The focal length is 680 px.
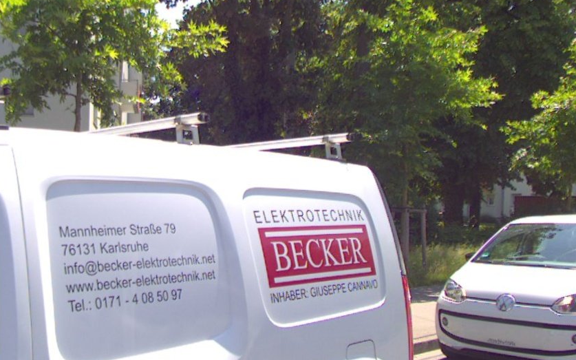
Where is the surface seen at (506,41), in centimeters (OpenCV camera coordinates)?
(735, -459, 2600)

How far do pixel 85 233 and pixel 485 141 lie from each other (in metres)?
26.4

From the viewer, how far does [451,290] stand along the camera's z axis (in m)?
7.33

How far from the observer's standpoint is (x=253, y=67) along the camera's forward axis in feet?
54.6

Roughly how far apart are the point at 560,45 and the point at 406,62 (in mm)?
14671

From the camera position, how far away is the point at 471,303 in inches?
276

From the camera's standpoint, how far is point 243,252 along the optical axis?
8.38ft

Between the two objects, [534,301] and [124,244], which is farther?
[534,301]

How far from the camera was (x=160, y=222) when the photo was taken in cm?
231

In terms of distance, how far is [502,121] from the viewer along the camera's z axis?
26.7 metres

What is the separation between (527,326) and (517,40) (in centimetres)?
2080

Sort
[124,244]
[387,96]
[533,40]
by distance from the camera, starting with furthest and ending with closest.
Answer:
[533,40] → [387,96] → [124,244]

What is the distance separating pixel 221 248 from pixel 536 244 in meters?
6.97

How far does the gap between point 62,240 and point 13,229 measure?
0.20 metres

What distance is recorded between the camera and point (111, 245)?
211 centimetres

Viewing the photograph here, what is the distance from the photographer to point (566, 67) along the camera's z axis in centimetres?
2580

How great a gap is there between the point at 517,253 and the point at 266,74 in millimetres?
8743

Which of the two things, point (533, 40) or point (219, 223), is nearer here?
point (219, 223)

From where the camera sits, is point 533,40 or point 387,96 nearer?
point 387,96

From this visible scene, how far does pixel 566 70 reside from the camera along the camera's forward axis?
25820mm

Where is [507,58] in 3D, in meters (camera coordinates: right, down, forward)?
(7.32, -3.99, 25.79)

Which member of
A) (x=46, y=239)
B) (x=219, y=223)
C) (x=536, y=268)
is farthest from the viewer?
(x=536, y=268)

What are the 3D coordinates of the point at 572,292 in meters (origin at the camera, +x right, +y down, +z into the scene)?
(2.45, 0.98, 6.65)
